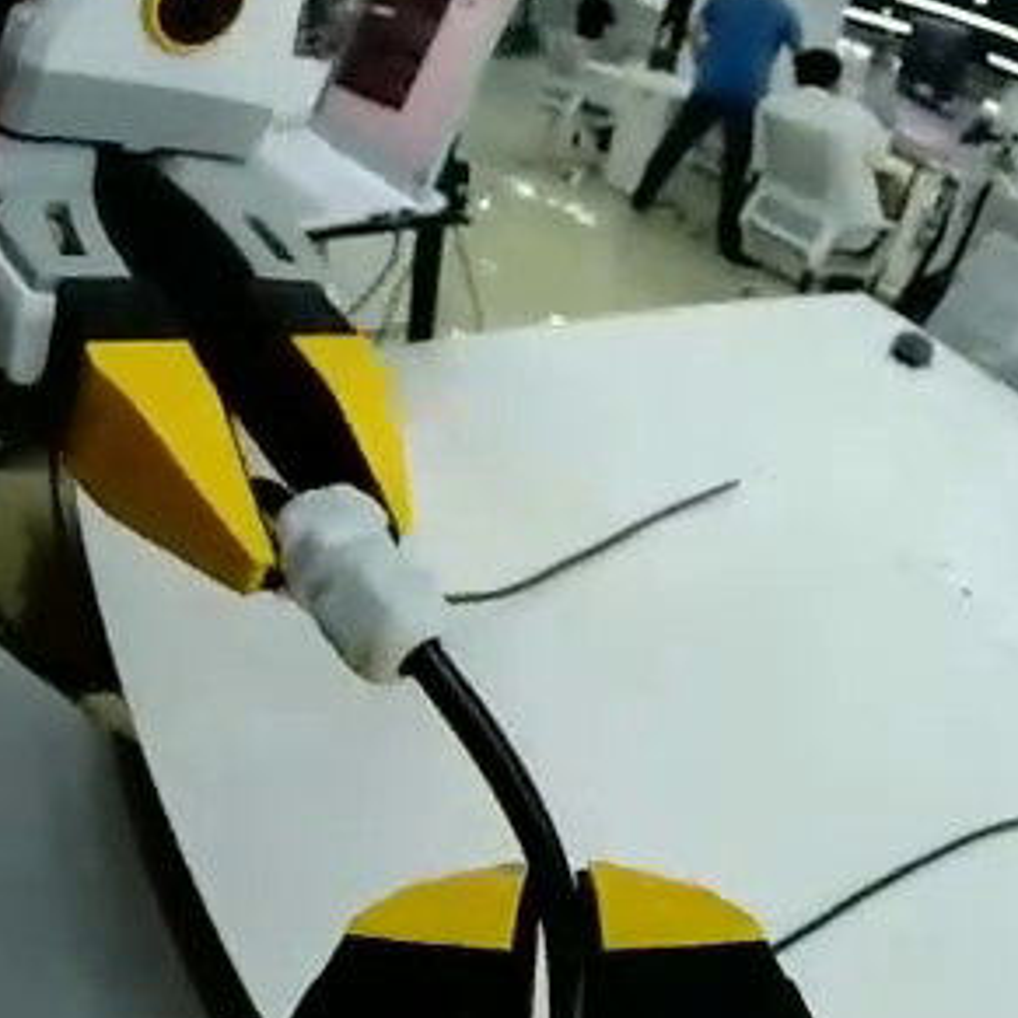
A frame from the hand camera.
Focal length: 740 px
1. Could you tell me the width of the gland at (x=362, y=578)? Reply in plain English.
About 18 mm, judging by the image.
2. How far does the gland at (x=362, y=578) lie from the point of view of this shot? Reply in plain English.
110 mm, roughly.
